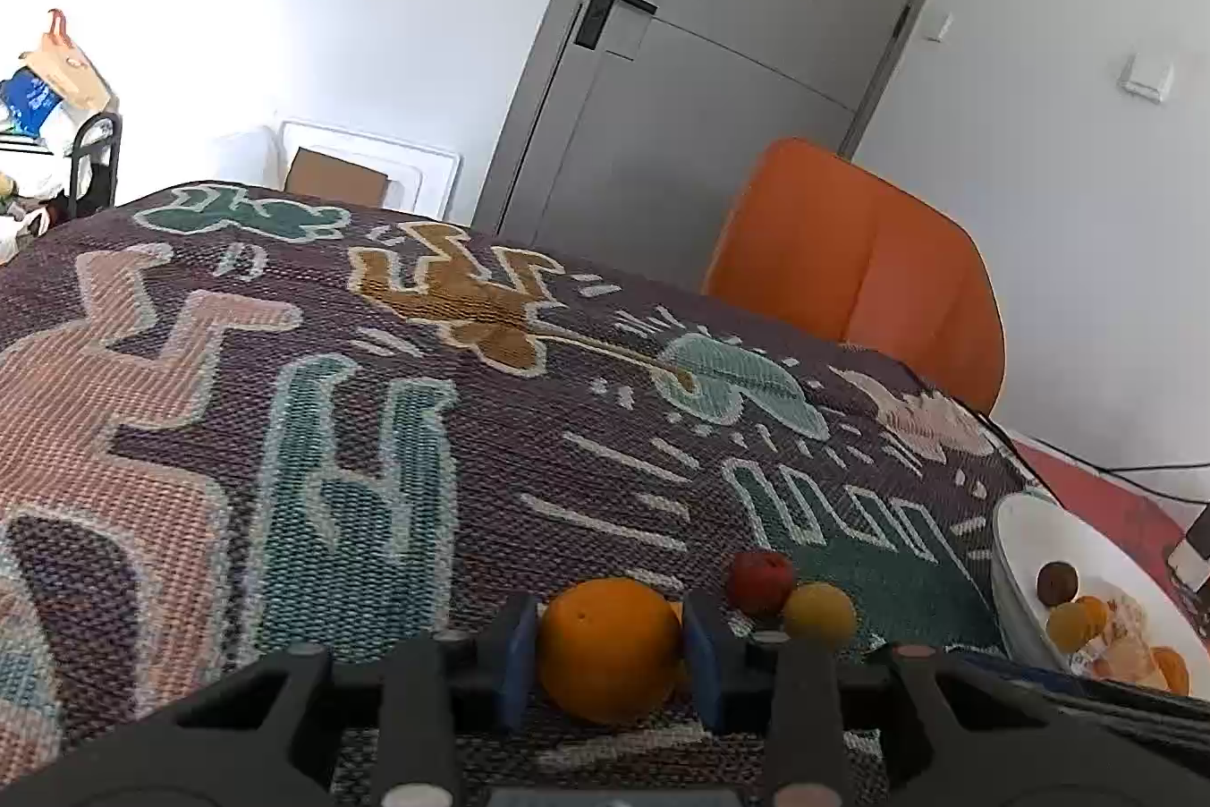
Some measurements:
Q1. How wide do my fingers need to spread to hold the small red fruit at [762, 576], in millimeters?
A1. My estimate is 24 millimeters.

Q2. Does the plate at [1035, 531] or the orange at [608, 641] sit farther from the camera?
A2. The plate.

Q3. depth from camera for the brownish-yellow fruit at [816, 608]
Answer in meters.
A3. Looks like 0.21 meters.

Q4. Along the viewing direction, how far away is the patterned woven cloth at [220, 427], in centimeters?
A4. Maybe 20 centimeters.

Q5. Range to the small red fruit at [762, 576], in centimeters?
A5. Close to 22 centimeters.

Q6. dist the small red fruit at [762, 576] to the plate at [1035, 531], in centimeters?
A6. Estimated: 21 centimeters.

